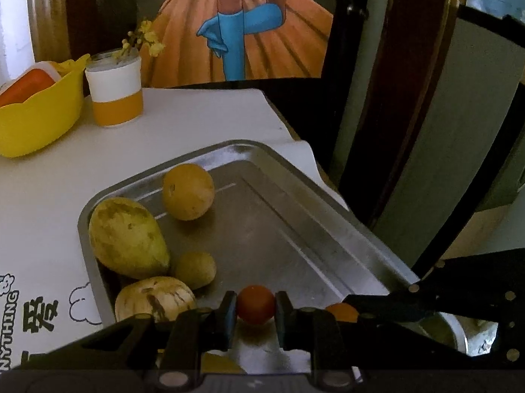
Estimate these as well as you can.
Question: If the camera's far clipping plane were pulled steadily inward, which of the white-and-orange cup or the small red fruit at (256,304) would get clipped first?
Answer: the white-and-orange cup

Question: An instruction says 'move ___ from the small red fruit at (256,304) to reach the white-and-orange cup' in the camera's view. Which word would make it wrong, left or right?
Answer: right

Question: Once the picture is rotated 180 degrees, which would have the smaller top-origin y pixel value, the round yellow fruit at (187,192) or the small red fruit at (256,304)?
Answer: the small red fruit

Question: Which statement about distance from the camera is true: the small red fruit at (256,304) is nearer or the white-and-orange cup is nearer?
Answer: the small red fruit is nearer

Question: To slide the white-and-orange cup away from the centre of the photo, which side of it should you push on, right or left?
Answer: right

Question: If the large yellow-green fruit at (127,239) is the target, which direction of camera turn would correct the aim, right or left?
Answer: left

